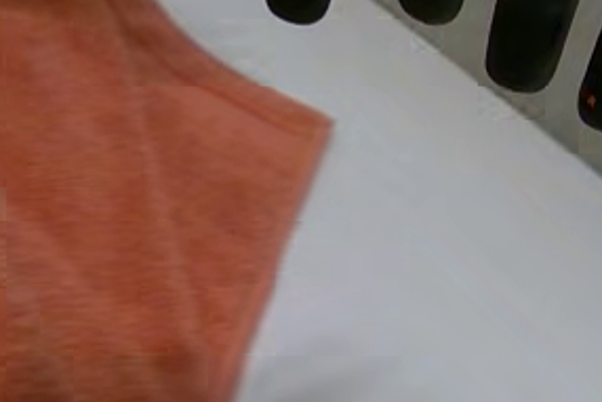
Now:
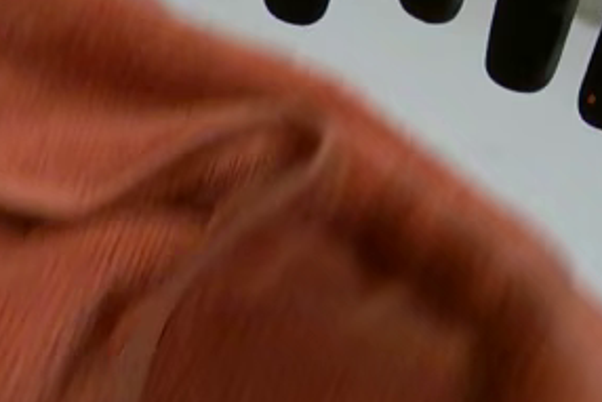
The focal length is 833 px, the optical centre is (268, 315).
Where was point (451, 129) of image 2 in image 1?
[503, 360]
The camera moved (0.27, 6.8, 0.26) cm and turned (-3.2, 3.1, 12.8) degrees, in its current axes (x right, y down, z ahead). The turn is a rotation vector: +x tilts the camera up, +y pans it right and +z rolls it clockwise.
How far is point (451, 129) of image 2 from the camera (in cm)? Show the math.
Match in image 1: (503, 360)
Lens distortion: small
With the camera's turn undone = (503, 360) rotated by (3.2, -3.1, -12.8) degrees = (454, 266)
Disparity in y = 266 − 129 = 137 px
Pixels from centre = 266 − 315 = -49 px
Depth = (focal length × move down − pixels from centre × move ahead) / disparity = (833 × 6.8 − (-49) × 0.26) / 137 = (5664.4 − (-12.74)) / 137 = 5677.14 / 137 = 41.4 cm
